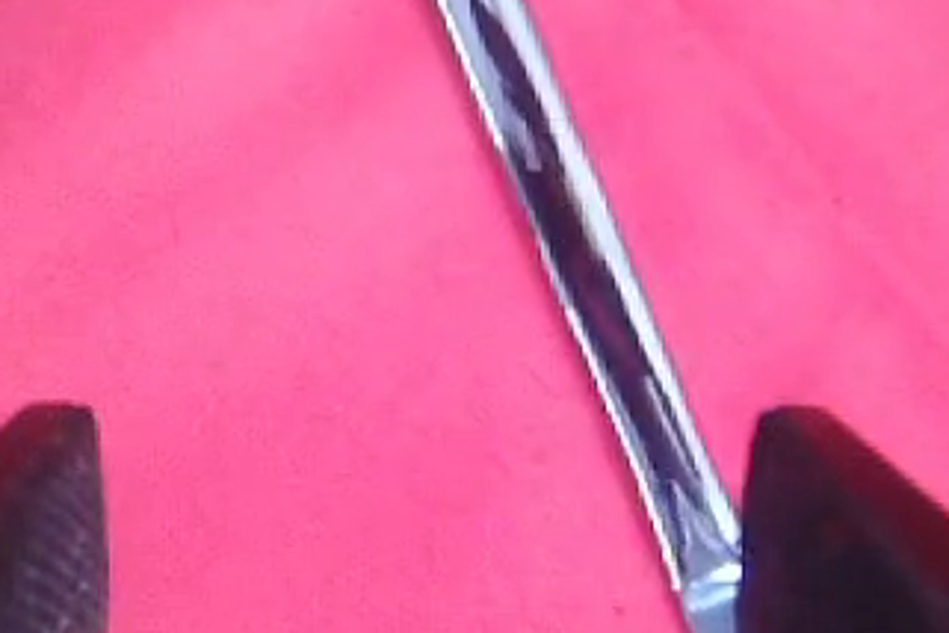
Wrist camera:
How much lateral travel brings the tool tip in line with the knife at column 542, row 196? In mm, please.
Right by 17 mm
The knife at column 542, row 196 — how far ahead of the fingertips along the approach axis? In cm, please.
6.4 cm
